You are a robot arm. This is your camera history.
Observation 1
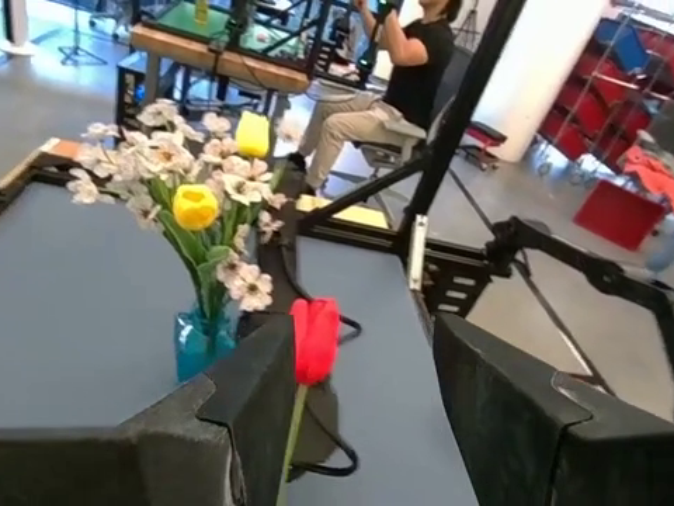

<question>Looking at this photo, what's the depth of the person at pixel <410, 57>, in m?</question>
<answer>~2.15 meters</answer>
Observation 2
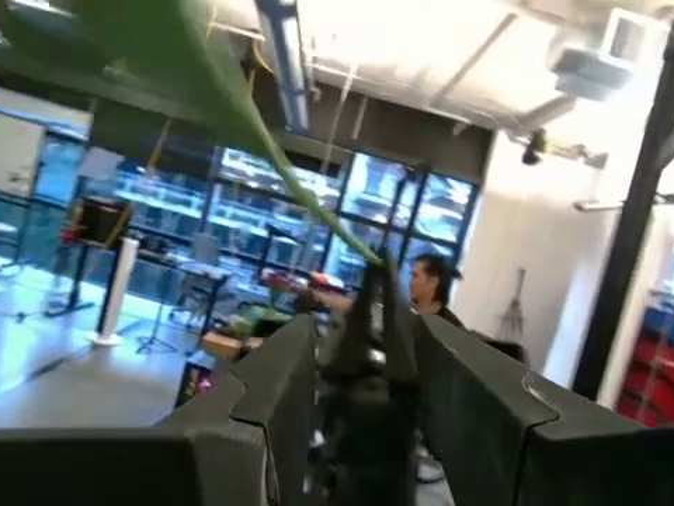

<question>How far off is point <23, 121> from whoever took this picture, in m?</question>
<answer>~4.31 meters</answer>
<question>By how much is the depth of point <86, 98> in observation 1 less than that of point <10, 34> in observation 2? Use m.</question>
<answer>1.39 meters</answer>
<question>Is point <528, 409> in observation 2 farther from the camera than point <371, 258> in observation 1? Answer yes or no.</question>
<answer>no</answer>
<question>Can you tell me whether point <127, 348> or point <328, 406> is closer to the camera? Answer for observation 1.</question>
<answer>point <328, 406></answer>
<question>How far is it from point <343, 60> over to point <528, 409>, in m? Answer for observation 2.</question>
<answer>~4.76 meters</answer>
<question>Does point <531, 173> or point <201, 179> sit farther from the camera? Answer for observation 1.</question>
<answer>point <531, 173></answer>
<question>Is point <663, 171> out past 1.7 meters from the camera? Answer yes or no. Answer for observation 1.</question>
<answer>yes</answer>
